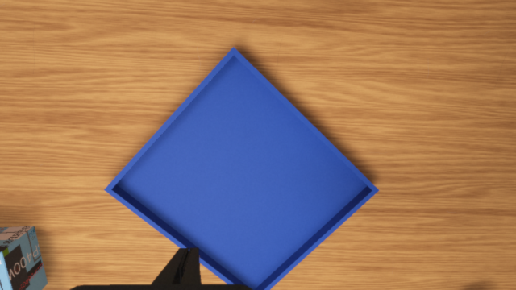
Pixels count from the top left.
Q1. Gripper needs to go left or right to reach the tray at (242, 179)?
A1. Right

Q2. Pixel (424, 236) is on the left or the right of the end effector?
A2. Right

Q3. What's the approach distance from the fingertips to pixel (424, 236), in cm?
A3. 18.7 cm

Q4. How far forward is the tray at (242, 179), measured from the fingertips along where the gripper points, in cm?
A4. 17.6 cm

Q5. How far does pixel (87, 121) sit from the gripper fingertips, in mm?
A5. 222 mm

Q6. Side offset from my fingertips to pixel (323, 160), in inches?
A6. Right 4.3 in

